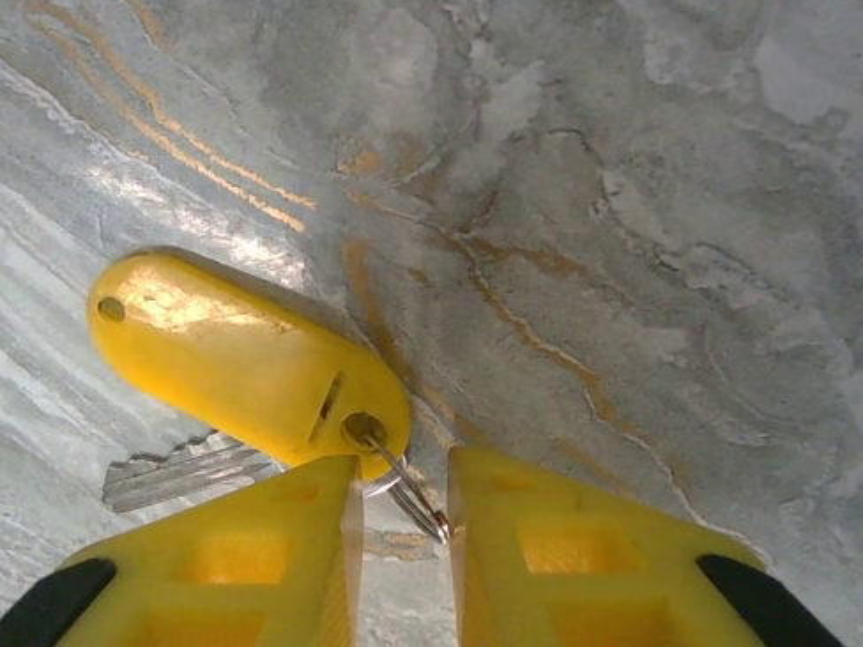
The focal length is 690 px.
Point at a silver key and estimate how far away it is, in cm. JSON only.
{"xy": [175, 471], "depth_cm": 10.9}
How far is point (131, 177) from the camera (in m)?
0.09
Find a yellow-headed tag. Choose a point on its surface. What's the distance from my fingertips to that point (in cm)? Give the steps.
Where the fingertips would meet: at (406, 484), depth ~ 9.3 cm
Yellow-headed tag: at (229, 356), depth ~ 9.6 cm
Ahead = object depth - fingertip depth = 9.6 - 9.3 = 0.3 cm
Right of the fingertips ~ -2.5 cm
Down from the fingertips ~ -1.7 cm
Distance = sqrt(ahead**2 + right**2 + down**2) = sqrt(0.3**2 + (-2.5)**2 + (-1.7)**2) = 3.0 cm
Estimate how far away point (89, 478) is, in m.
0.11
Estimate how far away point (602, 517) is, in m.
0.07
